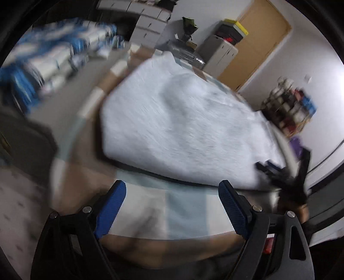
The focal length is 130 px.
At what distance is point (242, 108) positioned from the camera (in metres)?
0.360

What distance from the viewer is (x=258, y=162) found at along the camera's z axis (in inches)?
9.42

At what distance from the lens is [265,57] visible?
1559mm

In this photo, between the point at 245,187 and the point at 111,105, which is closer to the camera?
the point at 111,105

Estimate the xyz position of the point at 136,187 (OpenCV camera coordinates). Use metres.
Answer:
(-0.041, 0.045, 0.141)

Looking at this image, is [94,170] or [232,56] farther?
[232,56]

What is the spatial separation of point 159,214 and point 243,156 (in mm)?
188

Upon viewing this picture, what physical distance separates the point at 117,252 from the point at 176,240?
0.069 m

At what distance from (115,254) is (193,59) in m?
1.566

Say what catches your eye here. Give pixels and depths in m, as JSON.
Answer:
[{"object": "sweatshirt", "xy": [182, 125], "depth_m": 0.194}, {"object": "checked cover", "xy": [185, 211], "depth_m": 0.152}]

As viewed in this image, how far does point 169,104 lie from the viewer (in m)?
0.210

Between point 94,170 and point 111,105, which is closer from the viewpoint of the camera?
point 94,170

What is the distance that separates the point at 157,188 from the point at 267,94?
2.415 m

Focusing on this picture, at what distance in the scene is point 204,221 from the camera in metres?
0.156

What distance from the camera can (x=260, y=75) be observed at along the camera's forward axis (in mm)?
1792

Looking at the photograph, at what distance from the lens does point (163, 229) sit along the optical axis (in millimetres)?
127

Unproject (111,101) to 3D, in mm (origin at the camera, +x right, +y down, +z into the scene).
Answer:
(-82, -63, 157)

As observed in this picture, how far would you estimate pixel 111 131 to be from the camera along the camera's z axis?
134 millimetres
